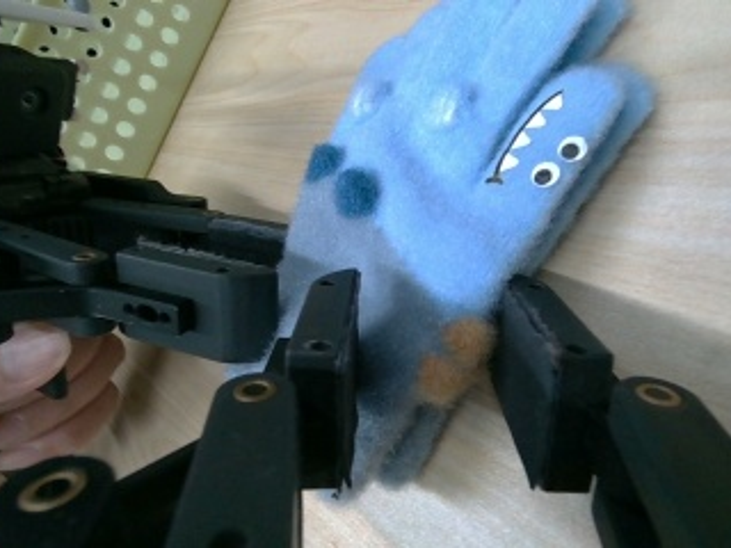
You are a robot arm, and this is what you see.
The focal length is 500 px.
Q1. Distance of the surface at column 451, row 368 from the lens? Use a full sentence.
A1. The range from the camera to the surface at column 451, row 368 is 9.2 cm.

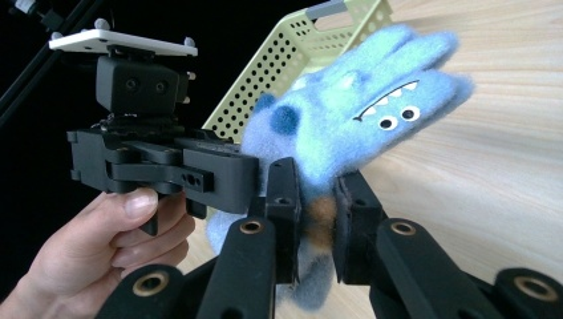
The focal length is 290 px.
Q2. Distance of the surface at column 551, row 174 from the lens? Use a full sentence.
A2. The range from the camera to the surface at column 551, row 174 is 18.6 cm.

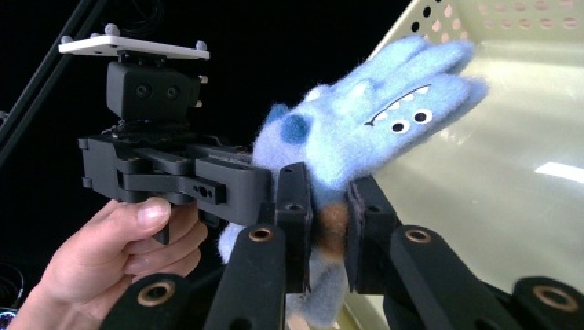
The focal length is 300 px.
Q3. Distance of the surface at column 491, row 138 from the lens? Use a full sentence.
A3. The range from the camera to the surface at column 491, row 138 is 22.8 cm.

